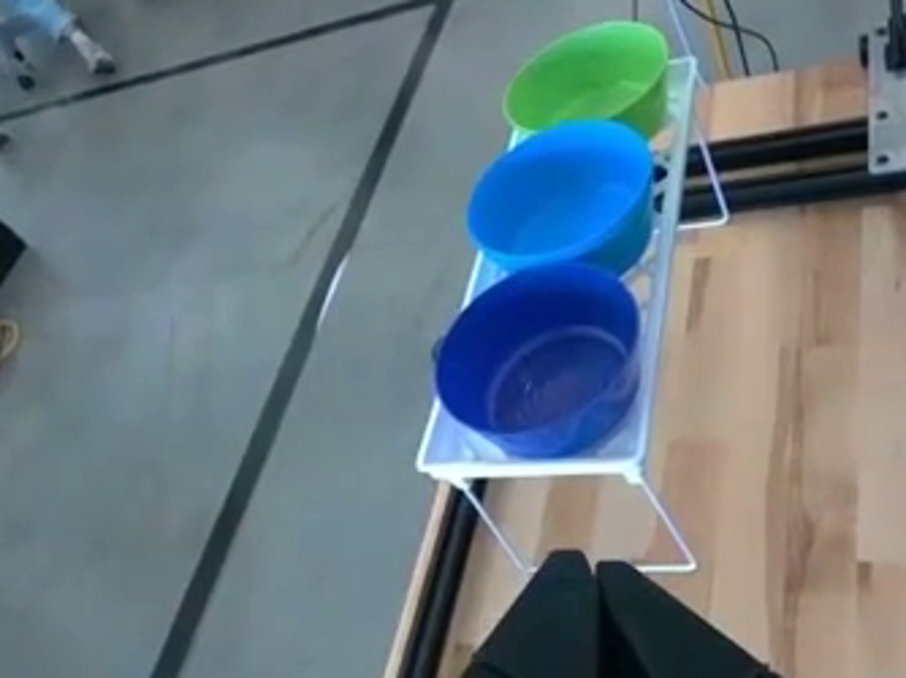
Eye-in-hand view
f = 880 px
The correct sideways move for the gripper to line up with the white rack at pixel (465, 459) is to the left.
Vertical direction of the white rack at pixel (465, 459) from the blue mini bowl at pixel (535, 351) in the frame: down
